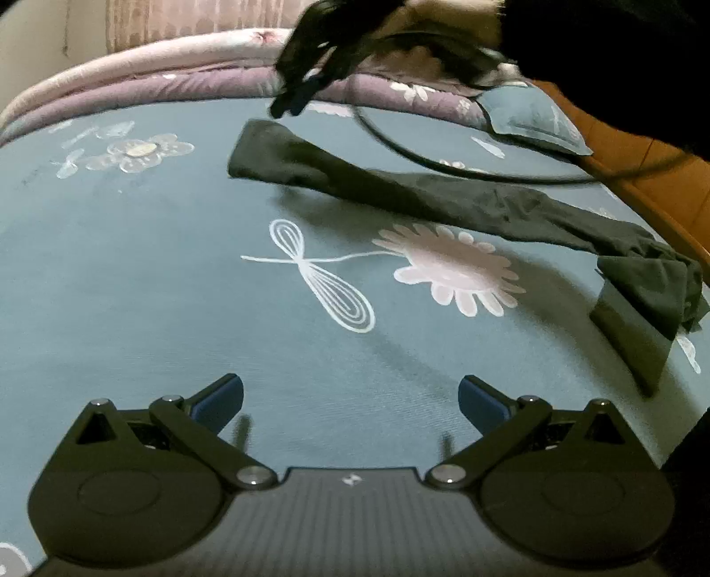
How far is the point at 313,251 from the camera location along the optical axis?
0.266 metres

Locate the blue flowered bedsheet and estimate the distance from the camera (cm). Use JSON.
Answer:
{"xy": [133, 275], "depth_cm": 21.1}

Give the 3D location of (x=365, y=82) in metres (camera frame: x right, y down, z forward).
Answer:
(0.040, -0.602, 0.773)

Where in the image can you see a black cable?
[447, 170]

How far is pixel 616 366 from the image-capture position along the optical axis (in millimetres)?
229

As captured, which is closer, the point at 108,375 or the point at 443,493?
the point at 443,493

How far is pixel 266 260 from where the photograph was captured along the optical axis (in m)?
0.248

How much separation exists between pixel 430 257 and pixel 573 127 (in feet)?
3.438

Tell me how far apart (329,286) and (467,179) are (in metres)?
0.371

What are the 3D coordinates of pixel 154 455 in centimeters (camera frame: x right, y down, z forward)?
(-4.4, 3.5, 5.9)

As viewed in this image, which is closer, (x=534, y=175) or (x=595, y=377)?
(x=595, y=377)

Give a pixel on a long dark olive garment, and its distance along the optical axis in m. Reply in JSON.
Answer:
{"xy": [422, 195], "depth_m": 0.342}

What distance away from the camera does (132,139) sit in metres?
0.434

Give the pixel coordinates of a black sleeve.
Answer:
(621, 45)

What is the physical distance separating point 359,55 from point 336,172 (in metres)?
0.132

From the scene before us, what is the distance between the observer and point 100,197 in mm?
284

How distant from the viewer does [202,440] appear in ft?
0.231

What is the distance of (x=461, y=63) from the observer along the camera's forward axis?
0.195 meters

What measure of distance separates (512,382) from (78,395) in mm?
277

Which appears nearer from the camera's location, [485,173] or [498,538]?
[498,538]

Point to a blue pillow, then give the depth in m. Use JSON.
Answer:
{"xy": [533, 120], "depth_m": 0.785}

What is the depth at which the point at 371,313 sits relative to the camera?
0.227m
